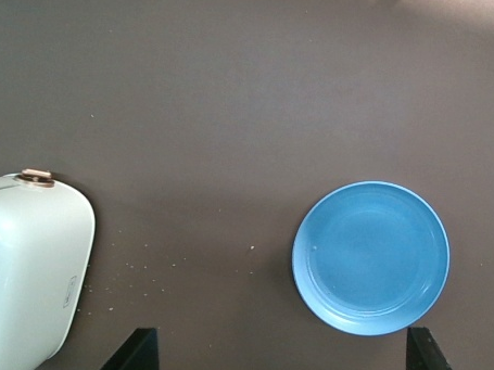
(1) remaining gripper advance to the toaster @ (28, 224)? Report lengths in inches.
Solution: 9.1 in forward.
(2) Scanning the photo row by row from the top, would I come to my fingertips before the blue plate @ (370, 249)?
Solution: No.
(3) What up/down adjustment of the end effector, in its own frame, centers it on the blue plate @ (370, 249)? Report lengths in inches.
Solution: Go 2.6 in down.
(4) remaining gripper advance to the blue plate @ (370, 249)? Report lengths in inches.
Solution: 14.9 in forward.
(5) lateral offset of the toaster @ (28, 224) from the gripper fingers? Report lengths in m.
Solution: Roughly 0.257 m to the left.
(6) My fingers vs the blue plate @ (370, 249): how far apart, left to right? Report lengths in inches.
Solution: About 3.4 in to the right.
